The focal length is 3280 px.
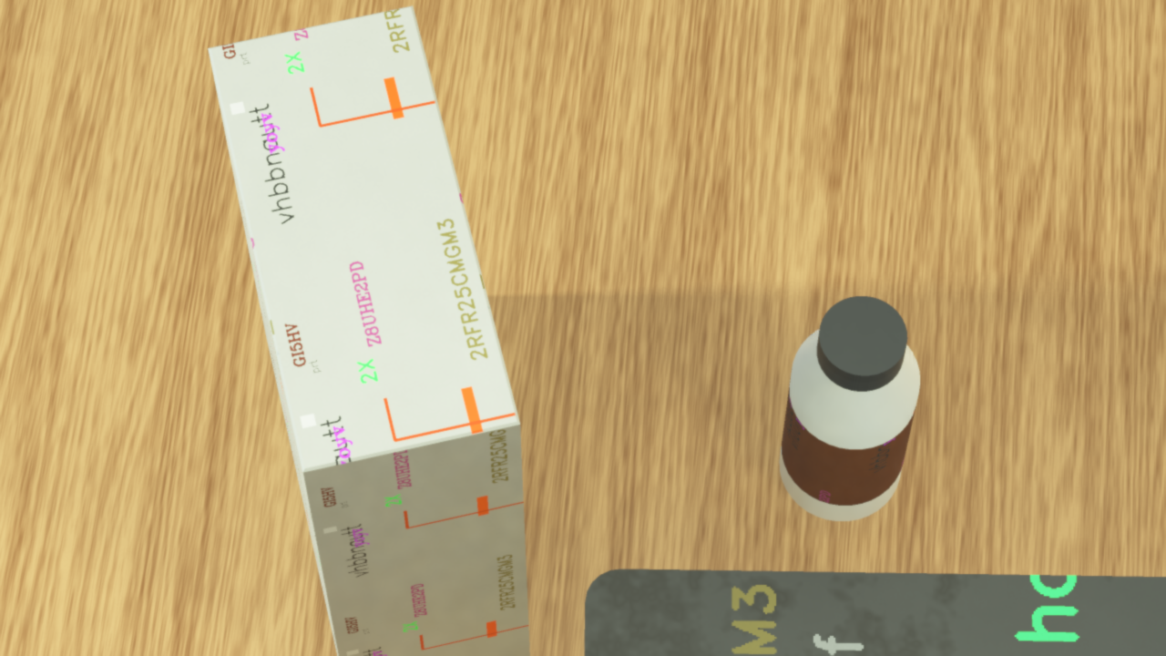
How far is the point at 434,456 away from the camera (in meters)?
0.99

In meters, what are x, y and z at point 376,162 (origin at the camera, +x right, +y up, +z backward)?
(-0.064, 0.052, -1.023)

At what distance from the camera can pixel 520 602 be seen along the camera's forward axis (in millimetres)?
1118

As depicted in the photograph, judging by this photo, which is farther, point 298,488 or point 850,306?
point 298,488

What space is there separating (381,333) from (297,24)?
32.1cm

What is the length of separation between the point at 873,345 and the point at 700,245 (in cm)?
15.5

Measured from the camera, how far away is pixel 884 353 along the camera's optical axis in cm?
110.6

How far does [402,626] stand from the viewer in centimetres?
111.1

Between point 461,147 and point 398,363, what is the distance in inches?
11.22

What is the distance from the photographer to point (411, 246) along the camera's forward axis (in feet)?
3.31

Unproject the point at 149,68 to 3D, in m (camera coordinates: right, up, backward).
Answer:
(-0.169, 0.101, -1.281)

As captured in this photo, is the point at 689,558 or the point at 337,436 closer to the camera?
the point at 337,436

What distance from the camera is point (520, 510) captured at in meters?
1.05

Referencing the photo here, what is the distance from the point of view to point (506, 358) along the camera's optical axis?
1.23 m

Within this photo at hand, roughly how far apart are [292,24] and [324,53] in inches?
10.00

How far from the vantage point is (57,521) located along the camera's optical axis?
119.9cm

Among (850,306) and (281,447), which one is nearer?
(850,306)
